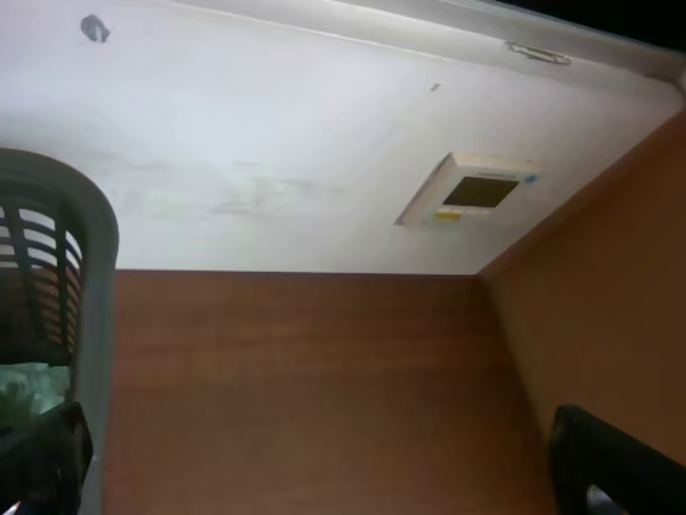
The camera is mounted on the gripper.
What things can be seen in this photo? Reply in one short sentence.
A plastic basket with something in it, a wall-mounted device with a dark screen, a white wall, a brown surface, a brown panel and dark gripper parts.

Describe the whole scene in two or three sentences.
The view shows a reddish-brown surface meeting a scuffed white wall, with a brown panel along the right side. A slotted plastic basket stands at the left, and a pale device with a dark rectangular screen is on the wall. Dark gripper parts show at the lower left and lower right corners.

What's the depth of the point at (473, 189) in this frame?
54.9 centimeters

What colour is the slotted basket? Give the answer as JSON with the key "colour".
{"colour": "grey"}

